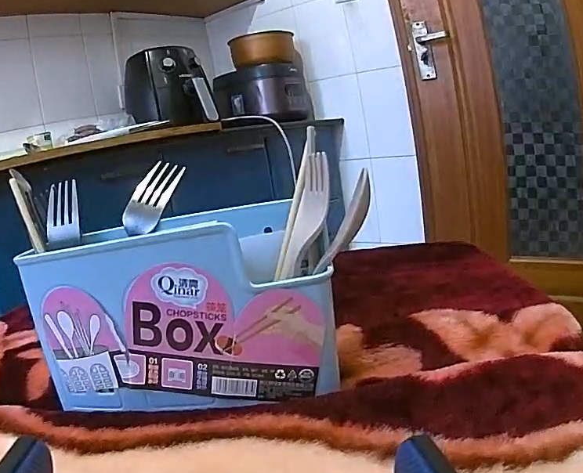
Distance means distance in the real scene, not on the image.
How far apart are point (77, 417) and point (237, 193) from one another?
1.012 metres

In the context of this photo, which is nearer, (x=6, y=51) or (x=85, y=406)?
(x=85, y=406)

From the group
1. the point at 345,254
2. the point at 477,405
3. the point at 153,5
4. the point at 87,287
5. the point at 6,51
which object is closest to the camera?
the point at 477,405

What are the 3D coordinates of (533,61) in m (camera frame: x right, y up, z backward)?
(0.696, 0.515, -1.186)

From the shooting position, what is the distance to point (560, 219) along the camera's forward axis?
125.7 cm

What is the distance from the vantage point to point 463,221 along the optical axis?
1.397m

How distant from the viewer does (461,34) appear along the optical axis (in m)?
1.254

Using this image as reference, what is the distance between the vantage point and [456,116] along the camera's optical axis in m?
1.329

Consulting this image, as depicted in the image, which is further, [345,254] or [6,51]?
[6,51]

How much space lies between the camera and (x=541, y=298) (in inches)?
13.79

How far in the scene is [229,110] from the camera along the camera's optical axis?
1.545m

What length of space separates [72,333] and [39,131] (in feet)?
4.065

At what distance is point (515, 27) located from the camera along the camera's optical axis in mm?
1181

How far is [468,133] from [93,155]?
3.327 ft

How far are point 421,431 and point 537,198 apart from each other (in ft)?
4.173

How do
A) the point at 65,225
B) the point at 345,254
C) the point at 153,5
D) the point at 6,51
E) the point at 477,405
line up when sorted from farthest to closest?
the point at 153,5
the point at 6,51
the point at 345,254
the point at 65,225
the point at 477,405

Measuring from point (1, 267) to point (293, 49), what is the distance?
3.892ft

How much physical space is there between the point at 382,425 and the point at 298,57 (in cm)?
156.3

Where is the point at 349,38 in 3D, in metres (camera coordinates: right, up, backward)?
(0.212, 0.673, -1.531)

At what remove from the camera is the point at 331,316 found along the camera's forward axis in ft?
0.868

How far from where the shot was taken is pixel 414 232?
1.588 meters

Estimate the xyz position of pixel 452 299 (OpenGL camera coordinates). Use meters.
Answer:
(0.132, -0.048, -0.376)

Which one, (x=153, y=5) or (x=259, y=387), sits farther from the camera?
(x=153, y=5)
